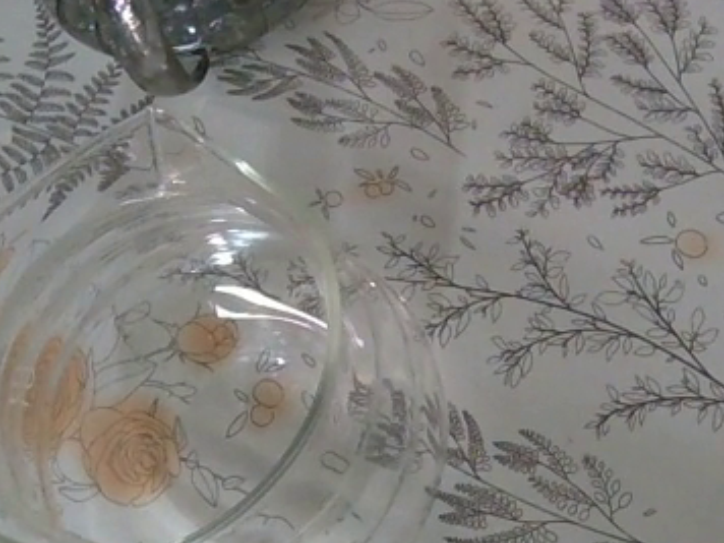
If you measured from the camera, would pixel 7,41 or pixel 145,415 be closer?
pixel 145,415
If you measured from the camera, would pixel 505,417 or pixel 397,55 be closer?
pixel 505,417
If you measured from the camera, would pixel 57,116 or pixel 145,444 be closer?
pixel 145,444
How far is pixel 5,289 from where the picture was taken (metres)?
0.26 m
